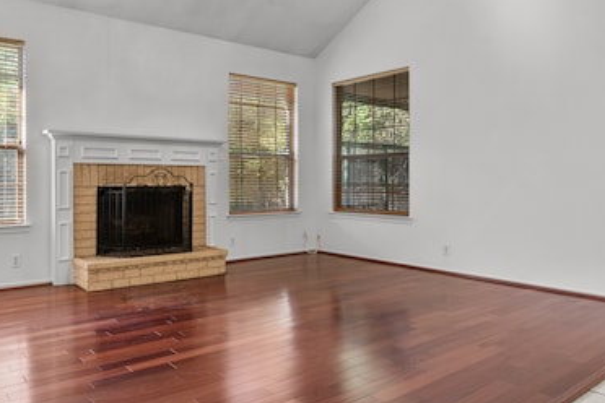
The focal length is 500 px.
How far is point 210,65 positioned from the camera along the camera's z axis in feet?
20.7

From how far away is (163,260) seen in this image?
209 inches

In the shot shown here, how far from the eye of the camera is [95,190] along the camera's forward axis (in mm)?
5140

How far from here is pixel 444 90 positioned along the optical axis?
6064 mm

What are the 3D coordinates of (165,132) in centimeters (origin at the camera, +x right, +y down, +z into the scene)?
(-167, -83, 587)

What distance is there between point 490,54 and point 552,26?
606 mm

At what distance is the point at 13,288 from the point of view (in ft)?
15.3

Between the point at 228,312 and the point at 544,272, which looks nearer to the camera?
the point at 228,312

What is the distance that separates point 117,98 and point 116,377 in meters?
3.60

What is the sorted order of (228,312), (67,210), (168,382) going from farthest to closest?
(67,210), (228,312), (168,382)

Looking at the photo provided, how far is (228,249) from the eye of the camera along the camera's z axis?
628cm

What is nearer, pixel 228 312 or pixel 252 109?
pixel 228 312

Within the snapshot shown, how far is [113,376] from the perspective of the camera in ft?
8.96

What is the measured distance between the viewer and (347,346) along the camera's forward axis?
3.40 m

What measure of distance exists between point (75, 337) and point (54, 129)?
2459 mm

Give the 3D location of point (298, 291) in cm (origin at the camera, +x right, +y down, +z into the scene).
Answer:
(-7, 88, 500)

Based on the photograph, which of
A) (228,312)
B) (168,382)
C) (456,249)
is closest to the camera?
(168,382)

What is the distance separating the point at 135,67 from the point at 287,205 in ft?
9.67

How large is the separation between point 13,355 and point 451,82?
16.9ft

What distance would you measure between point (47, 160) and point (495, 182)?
15.5ft

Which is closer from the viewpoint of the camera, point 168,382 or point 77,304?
point 168,382

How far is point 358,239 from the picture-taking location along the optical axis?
277 inches

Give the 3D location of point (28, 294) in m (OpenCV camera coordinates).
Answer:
(-2.60, 0.89, 4.47)
